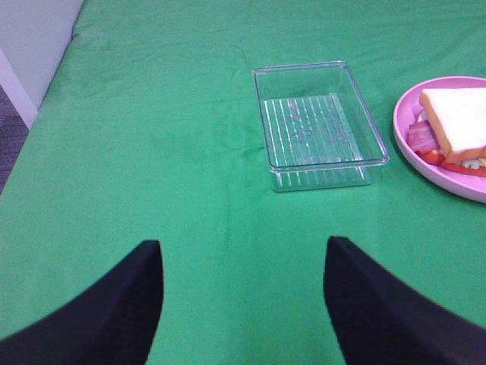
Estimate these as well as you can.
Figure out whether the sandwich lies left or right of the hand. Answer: right
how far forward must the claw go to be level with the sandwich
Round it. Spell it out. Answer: thirty-one centimetres
